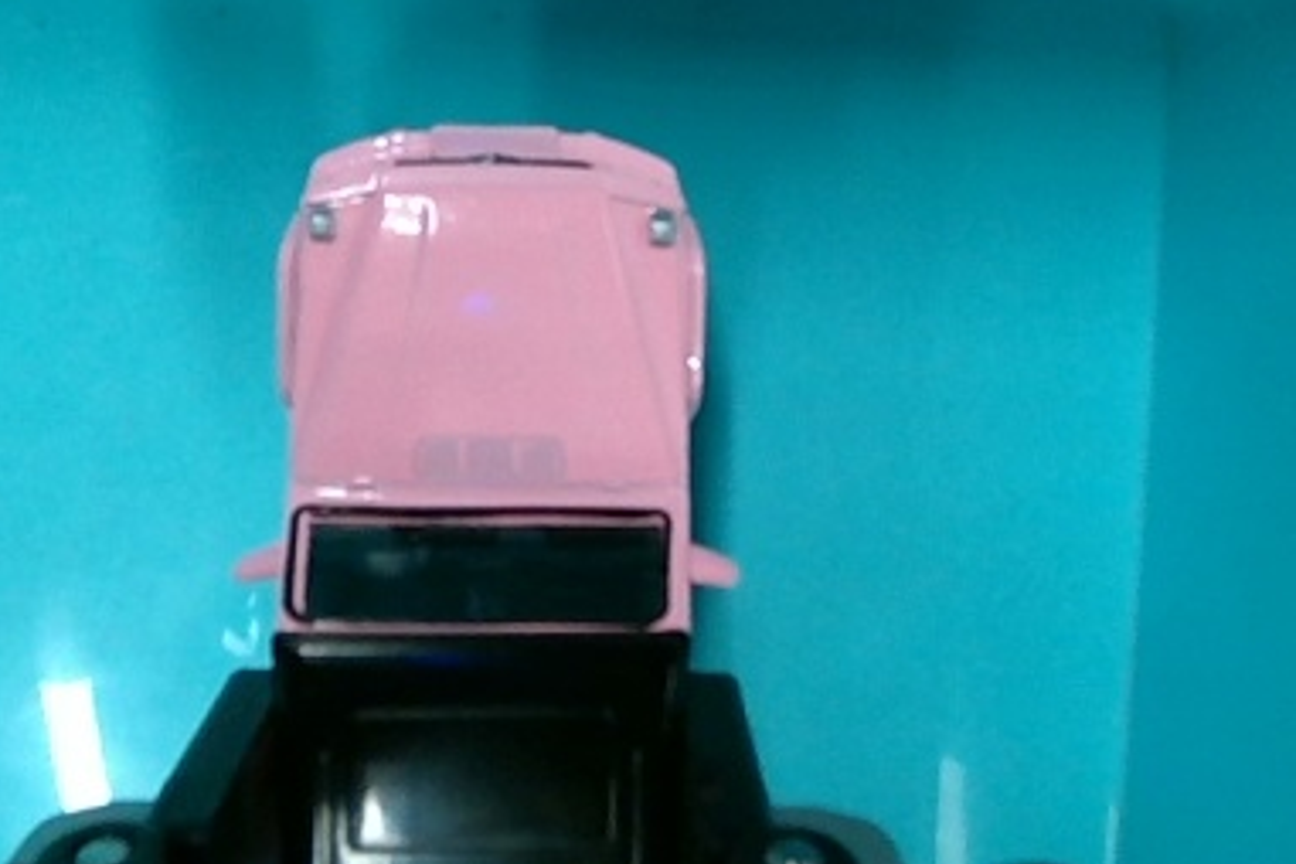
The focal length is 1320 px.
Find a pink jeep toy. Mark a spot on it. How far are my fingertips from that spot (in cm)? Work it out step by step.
Where the fingertips would meet: pixel (490, 746), depth ≈ 16.4 cm
Pink jeep toy: pixel (488, 280), depth ≈ 16.4 cm
Ahead = object depth - fingertip depth = 16.4 - 16.4 = 0.0 cm
Right of the fingertips ≈ 0.0 cm
Down from the fingertips ≈ -5.8 cm
Straight-line distance = √(ahead² + right² + down²) = √(0.0² + 0.0² + (-5.8)²) = 5.8 cm
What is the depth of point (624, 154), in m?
0.171
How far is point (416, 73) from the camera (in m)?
0.228
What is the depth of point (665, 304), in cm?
16.6
